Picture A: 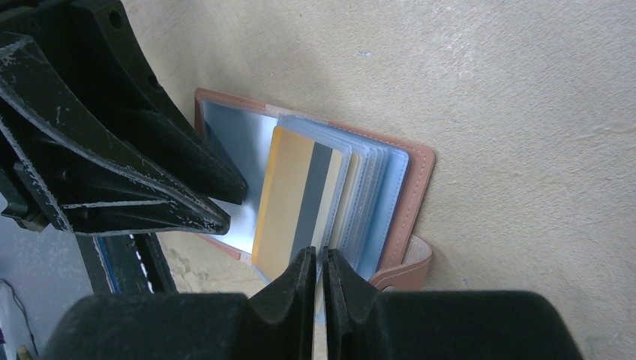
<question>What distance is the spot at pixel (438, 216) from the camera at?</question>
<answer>About 5.9 inches from the camera.</answer>
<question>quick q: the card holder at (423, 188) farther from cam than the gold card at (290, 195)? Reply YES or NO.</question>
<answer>NO</answer>
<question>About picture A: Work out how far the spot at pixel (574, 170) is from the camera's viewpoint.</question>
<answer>4.7 inches or so.</answer>
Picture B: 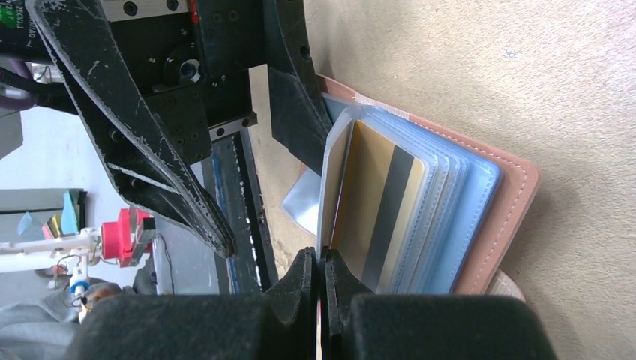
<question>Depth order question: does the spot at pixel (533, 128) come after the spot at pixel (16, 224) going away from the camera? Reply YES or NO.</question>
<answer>NO</answer>
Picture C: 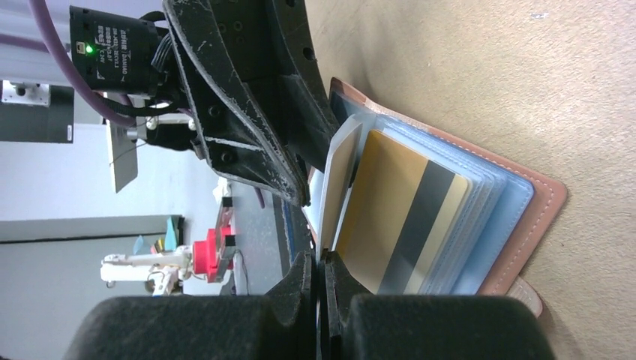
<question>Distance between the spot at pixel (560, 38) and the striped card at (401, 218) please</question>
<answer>Approximately 3.5 inches.</answer>
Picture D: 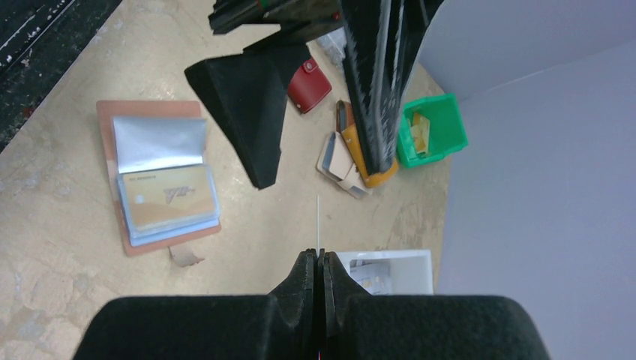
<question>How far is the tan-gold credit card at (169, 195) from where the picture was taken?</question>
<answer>That's 13.7 inches.</answer>
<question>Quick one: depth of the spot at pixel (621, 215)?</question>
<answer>20.5 inches.</answer>
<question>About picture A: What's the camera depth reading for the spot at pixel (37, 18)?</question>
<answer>5.2 inches.</answer>
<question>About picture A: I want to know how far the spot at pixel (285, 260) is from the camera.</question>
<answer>The camera is 7.1 inches from the spot at pixel (285, 260).</answer>
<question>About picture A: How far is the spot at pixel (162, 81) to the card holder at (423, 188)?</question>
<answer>Approximately 8.7 inches.</answer>
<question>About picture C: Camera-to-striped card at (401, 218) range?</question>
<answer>Roughly 5.8 inches.</answer>
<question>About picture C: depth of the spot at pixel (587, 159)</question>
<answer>It's 4.2 inches away.</answer>
